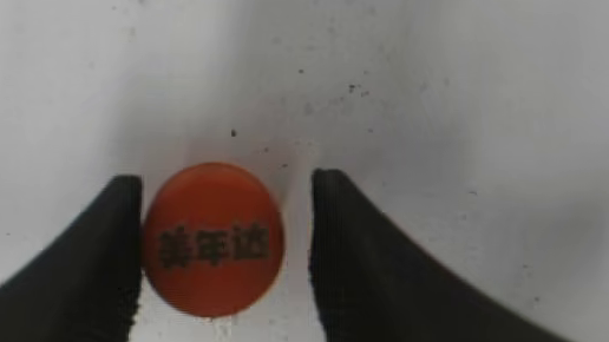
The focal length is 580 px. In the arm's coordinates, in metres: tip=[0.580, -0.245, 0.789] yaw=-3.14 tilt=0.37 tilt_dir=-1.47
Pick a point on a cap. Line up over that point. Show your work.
Cap: at (214, 239)
Spot straight below the gripper: (228, 217)
Offset right in the picture: about -0.002 m
Offset up in the picture: about -0.001 m
Picture right, in the arm's axes = (cos(yaw), sin(yaw)) = (cos(-3.14), sin(-3.14)) = (-1.000, -0.002)
Picture up, in the arm's axes = (-sin(yaw), cos(yaw)) = (0.002, -1.000)
Move = offset right * picture right + offset up * picture up = -0.002 * (-1.000, -0.002) + (-0.001) * (0.002, -1.000) = (0.002, 0.001) m
New position = tip + move = (0.580, -0.245) + (0.002, 0.001) = (0.582, -0.244) m
Distance to move = sqrt(0.002^2 + 0.001^2) = 0.002 m
Already lined up (within 0.02 m)? 0.002 < 0.02, so yes
